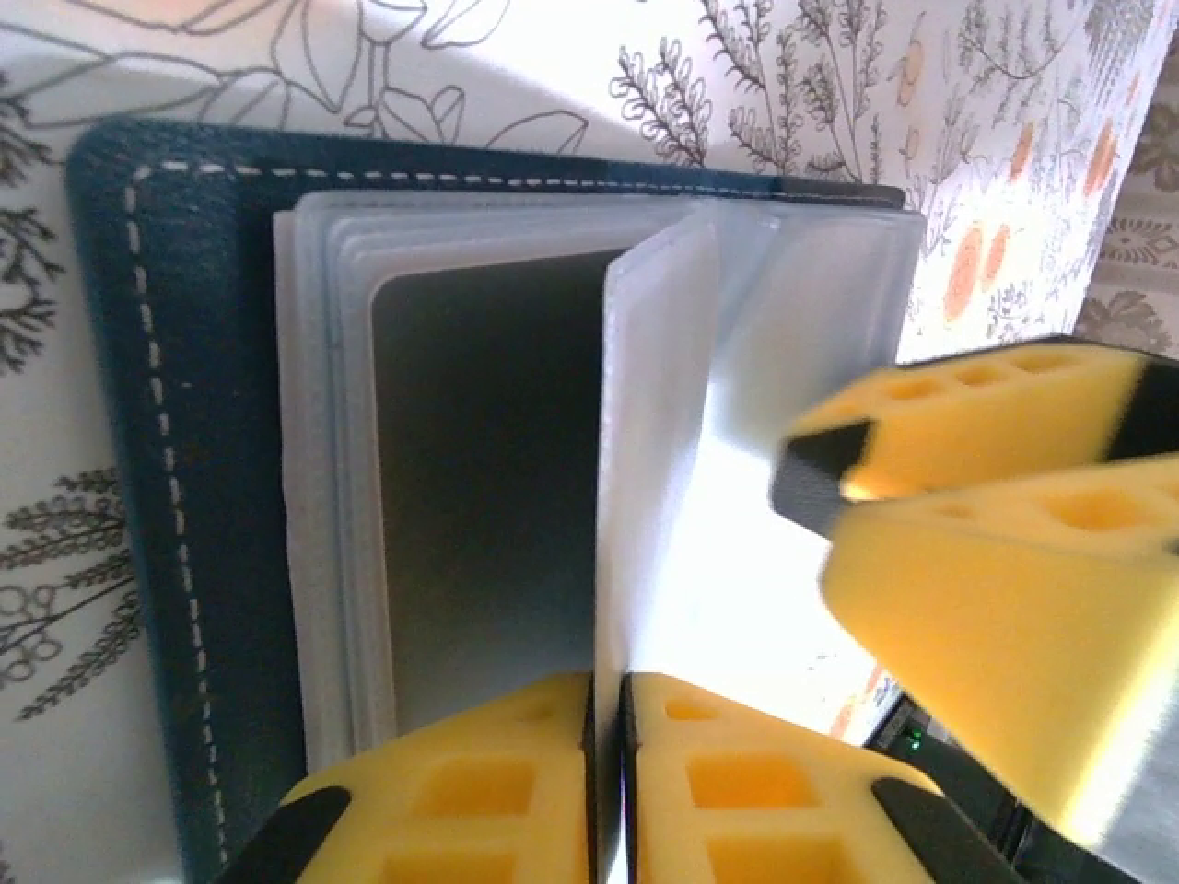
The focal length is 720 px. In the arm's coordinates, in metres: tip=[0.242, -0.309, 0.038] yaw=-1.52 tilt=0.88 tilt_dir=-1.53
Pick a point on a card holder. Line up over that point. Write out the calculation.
Card holder: at (148, 459)
Spot straight below the gripper: (515, 647)
Offset right in the picture ~ -0.036 m
Offset up in the picture ~ 0.045 m
Picture right, in the arm's axes = (cos(yaw), sin(yaw)) = (cos(-1.52), sin(-1.52)) = (0.051, -0.999)
Picture up, in the arm's axes = (-sin(yaw), cos(yaw)) = (0.999, 0.051)
Move = offset right * picture right + offset up * picture up = -0.036 * (0.051, -0.999) + 0.045 * (0.999, 0.051) = (0.043, 0.038) m
Target = tip + move = (0.242, -0.309) + (0.043, 0.038) = (0.285, -0.271) m
Length of the move = sqrt(0.043**2 + 0.038**2) = 0.057 m
Already lined up (within 0.02 m)? 0.057 >= 0.02, so no
